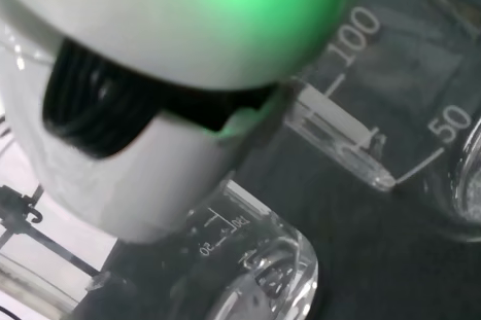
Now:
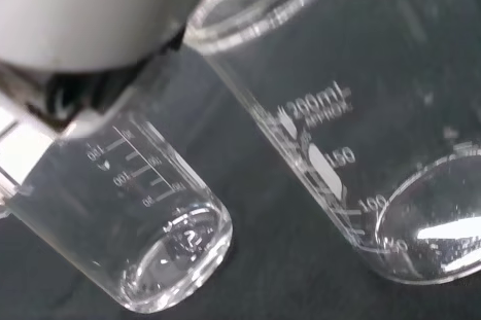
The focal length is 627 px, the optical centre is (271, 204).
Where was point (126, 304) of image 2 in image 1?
out of view
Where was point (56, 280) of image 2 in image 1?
out of view
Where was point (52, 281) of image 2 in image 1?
out of view
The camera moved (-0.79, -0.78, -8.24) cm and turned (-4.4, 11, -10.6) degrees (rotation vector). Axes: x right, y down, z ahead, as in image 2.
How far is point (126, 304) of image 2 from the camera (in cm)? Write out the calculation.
In image 1: out of view, so can't triangulate
Estimated depth ≈ 27.4 cm
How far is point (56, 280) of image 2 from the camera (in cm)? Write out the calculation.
In image 1: out of view, so can't triangulate
Estimated depth ≈ 35.7 cm
